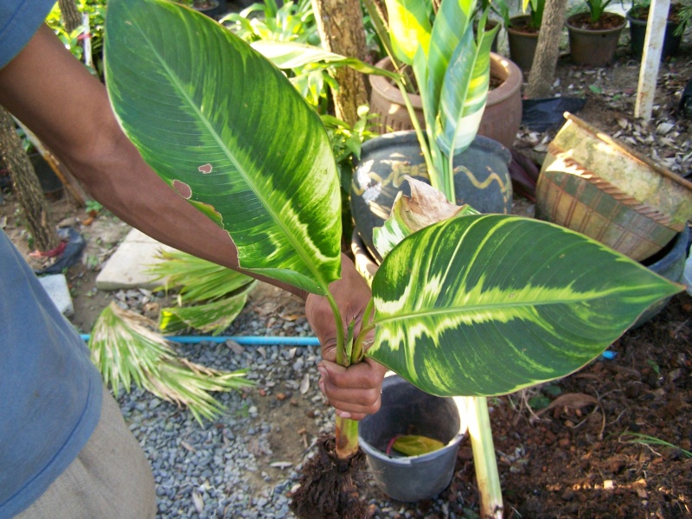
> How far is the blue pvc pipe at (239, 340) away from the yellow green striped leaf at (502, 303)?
1.36 metres
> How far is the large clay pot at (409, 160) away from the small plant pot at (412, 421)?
0.66 metres
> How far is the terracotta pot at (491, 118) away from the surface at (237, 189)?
1.38 metres
